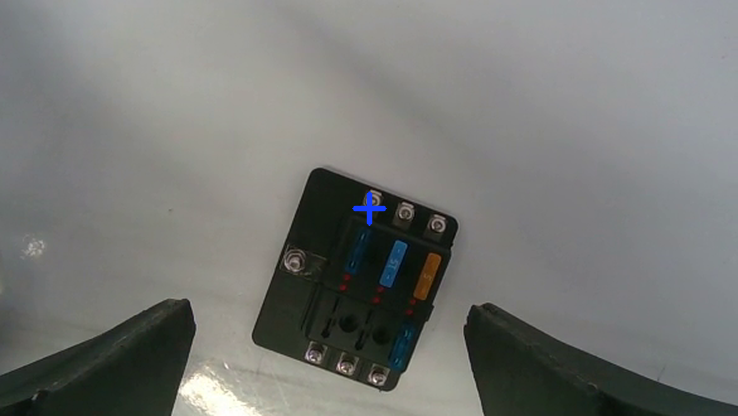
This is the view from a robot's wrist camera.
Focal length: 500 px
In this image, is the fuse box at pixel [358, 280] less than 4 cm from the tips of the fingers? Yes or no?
No
